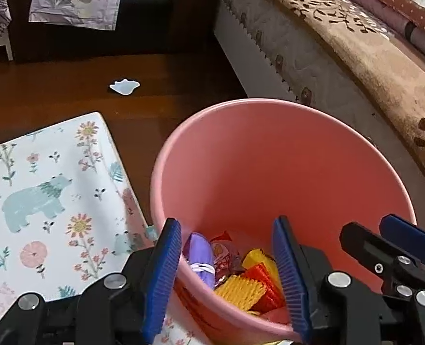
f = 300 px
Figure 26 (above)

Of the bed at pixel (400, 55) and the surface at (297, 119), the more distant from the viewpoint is the bed at pixel (400, 55).
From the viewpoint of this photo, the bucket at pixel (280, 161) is 330mm away.
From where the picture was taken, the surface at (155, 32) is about 1149mm away.
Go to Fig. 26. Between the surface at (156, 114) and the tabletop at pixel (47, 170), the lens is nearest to the tabletop at pixel (47, 170).
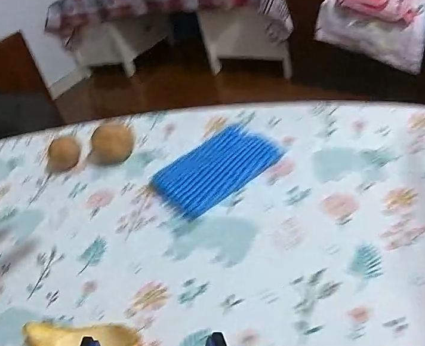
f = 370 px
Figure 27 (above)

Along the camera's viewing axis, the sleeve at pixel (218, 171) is 270mm out.
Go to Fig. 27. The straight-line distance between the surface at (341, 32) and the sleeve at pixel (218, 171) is 1098mm.
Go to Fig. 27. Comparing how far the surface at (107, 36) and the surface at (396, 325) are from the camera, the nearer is the surface at (396, 325).
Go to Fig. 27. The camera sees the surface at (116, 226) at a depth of 257mm.
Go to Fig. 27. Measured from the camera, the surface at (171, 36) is 2167mm away.
